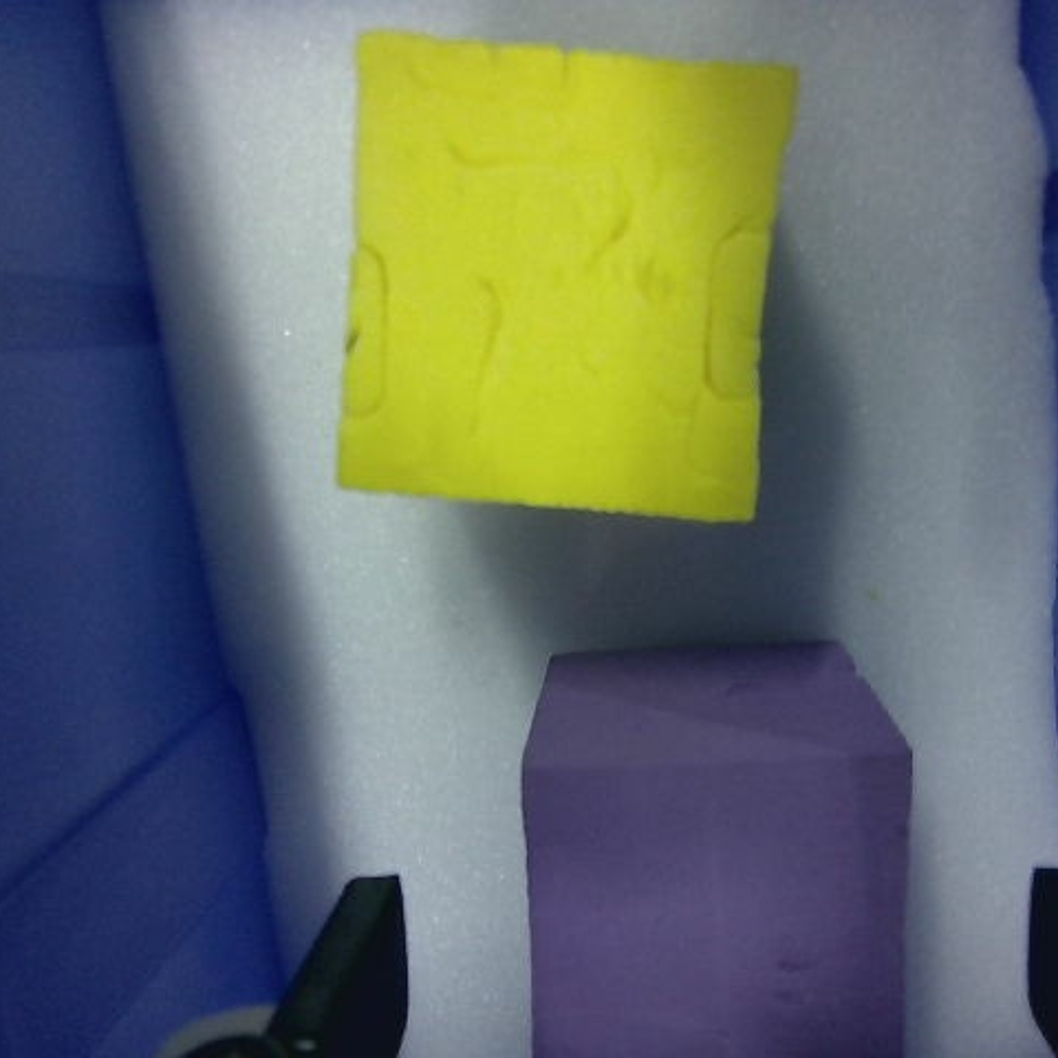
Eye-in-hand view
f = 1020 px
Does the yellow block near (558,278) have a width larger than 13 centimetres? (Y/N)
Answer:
N
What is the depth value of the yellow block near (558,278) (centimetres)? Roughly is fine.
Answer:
Approx. 13 centimetres
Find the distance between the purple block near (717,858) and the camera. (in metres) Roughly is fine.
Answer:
Approx. 0.15 metres
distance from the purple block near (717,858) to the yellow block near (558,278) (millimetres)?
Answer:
Approx. 85 millimetres
